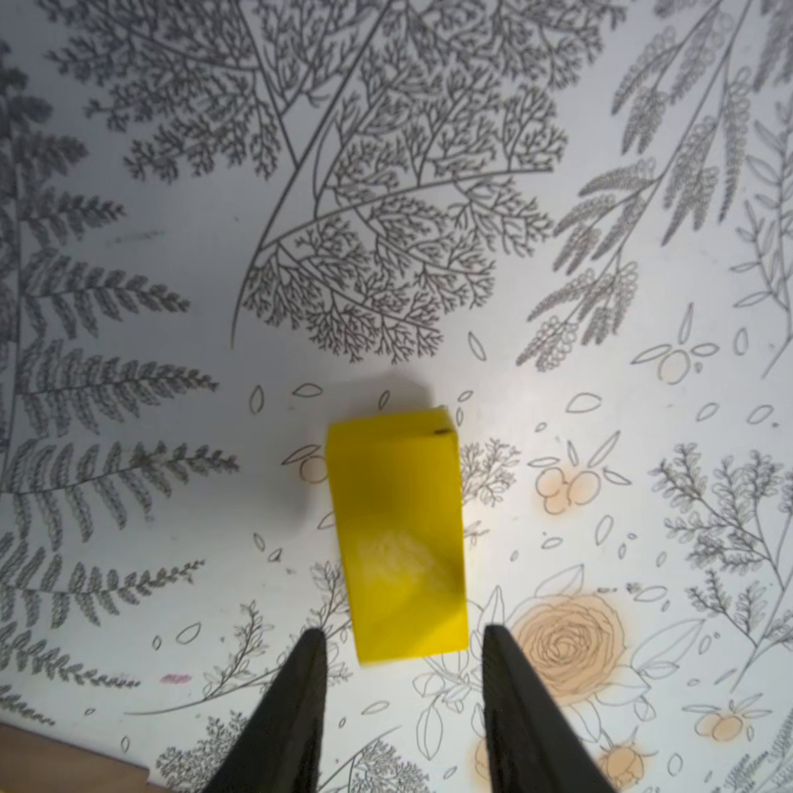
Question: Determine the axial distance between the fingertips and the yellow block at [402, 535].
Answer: 1.1 centimeters.

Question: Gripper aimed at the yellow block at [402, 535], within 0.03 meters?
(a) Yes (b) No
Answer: a

